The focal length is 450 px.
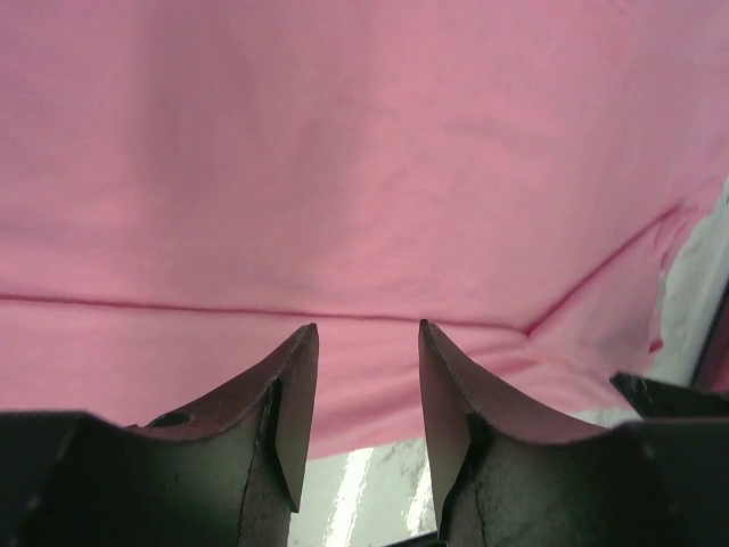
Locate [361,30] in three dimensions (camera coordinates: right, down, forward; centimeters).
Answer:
(-0.5, -12.8, 23.1)

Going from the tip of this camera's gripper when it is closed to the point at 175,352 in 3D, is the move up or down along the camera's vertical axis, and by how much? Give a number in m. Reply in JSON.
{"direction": "down", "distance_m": 0.023}

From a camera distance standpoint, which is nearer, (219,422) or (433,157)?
(219,422)

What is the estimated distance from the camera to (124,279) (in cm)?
21.5

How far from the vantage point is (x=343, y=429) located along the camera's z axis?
31.6 cm

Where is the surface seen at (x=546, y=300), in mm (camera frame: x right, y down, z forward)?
(149, 21, 379)

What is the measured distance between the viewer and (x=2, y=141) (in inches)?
6.97

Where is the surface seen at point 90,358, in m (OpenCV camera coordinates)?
(-0.139, 0.041, 0.219)

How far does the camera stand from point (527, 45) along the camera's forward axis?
0.932 ft

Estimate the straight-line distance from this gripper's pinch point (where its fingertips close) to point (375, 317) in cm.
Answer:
14.9

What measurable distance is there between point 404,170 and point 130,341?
17.9cm

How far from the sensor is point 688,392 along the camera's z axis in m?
0.36

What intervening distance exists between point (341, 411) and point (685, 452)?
0.958 ft

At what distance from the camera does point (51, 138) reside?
7.25 inches

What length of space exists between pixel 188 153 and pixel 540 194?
0.25m

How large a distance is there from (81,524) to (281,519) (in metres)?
0.07

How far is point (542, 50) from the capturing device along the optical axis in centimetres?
29.1

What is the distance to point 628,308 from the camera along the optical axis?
17.56 inches

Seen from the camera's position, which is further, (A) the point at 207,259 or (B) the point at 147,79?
(A) the point at 207,259

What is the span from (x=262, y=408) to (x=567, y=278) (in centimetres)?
35.8

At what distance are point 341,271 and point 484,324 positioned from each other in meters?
0.14

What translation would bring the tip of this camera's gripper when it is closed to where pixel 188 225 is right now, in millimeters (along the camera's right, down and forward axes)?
(-89, -44, 72)

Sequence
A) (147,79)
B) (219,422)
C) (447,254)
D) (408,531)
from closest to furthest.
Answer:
(219,422), (147,79), (447,254), (408,531)

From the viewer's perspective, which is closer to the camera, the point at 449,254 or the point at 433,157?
the point at 433,157

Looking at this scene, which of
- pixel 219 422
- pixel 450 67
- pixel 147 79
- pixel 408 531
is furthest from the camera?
pixel 408 531

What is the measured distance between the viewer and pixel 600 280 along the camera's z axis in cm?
40.7

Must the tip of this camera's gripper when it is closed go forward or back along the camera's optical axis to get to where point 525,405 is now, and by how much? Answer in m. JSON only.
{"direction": "back", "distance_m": 0.066}
